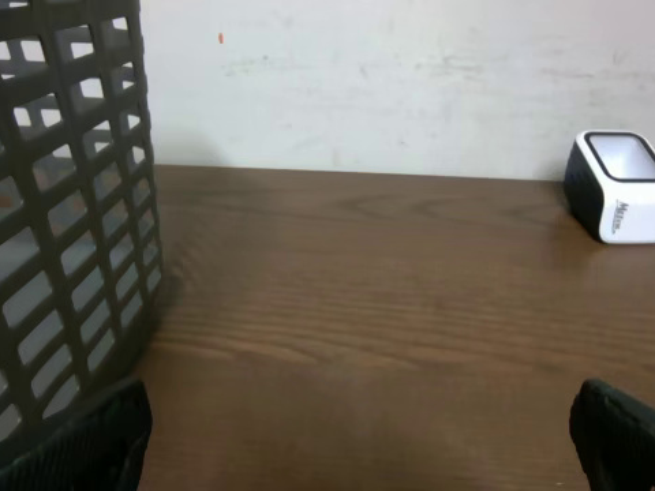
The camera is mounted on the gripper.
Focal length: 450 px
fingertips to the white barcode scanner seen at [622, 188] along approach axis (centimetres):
35.3
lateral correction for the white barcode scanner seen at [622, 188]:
right
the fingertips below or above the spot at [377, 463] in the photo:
above
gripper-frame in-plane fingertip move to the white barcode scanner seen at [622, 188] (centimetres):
26.3 right / 7.0 down
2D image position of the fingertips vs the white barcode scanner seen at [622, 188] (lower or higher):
lower
